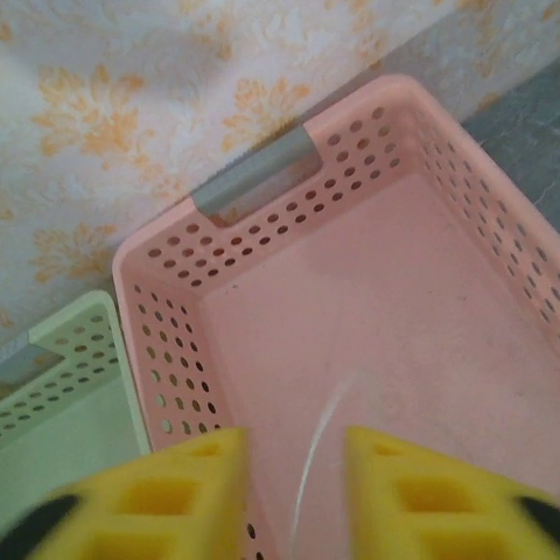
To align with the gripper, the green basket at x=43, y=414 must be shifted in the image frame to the right.
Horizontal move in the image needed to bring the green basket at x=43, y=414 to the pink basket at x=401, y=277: right.
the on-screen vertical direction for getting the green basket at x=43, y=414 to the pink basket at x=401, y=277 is up
